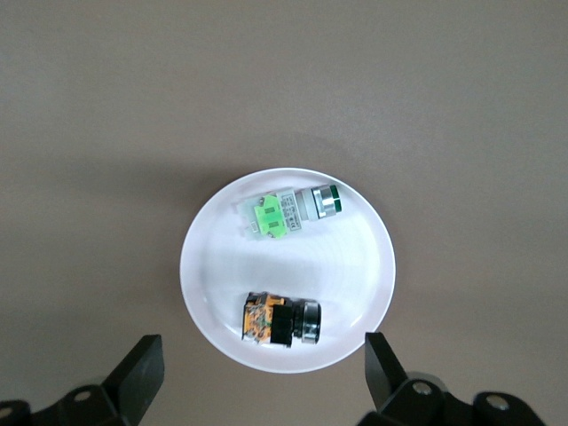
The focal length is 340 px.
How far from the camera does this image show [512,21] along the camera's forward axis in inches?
10.79

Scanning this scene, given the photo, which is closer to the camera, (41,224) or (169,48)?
(169,48)

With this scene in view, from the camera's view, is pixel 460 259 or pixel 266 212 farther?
pixel 460 259

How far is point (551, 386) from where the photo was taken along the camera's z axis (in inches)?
12.95

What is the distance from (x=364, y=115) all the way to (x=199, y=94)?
5.50 inches

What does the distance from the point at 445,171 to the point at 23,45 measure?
1.212 feet

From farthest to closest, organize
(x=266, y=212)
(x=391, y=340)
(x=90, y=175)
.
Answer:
(x=391, y=340)
(x=90, y=175)
(x=266, y=212)

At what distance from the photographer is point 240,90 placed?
286 millimetres

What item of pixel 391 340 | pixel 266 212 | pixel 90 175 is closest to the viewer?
pixel 266 212

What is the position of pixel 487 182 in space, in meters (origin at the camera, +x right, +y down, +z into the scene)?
(0.175, -0.028, 0.296)

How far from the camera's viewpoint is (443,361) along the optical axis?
32.6cm

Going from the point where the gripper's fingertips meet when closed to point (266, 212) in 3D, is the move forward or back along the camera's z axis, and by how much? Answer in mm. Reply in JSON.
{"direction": "forward", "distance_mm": 111}

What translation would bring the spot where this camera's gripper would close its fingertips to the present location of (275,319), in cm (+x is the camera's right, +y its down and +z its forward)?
(0.2, 2.9, 12.6)

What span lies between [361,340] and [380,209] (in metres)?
0.118

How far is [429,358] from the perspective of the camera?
32.6 centimetres

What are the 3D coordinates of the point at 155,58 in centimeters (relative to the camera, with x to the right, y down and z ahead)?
(-10.8, -13.0, 28.2)

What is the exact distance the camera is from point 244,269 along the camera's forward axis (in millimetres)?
312

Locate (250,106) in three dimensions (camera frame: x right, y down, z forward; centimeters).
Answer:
(-3.0, -9.1, 28.8)

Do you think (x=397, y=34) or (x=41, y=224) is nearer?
(x=397, y=34)

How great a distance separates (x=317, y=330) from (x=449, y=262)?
13.4 cm

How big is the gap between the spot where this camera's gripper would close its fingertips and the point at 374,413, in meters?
0.084

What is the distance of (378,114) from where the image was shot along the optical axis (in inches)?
11.33

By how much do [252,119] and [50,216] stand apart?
0.203 metres

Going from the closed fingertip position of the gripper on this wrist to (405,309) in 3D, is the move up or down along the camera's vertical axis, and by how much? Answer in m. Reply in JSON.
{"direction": "down", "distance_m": 0.028}

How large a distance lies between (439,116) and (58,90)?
323mm

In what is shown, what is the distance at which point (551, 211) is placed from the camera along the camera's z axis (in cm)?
30.0

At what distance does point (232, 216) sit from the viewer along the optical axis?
30.1 cm
